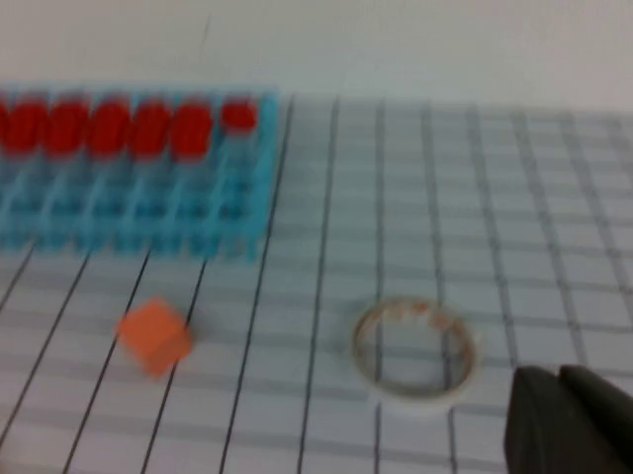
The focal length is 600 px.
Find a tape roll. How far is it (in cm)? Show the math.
Pixel: (418, 400)
Opposite edges: (355, 327), (469, 383)
Size in pixels = sqrt((469 - 355)^2 + (383 - 327)^2) = 127 px
Real size: about 8.6 cm
Depth = focal length * real size / size in pixels = 600 * 8.6 / 127 = 40.6 cm
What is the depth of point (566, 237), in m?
0.515
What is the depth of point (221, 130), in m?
0.483
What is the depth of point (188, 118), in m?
0.461
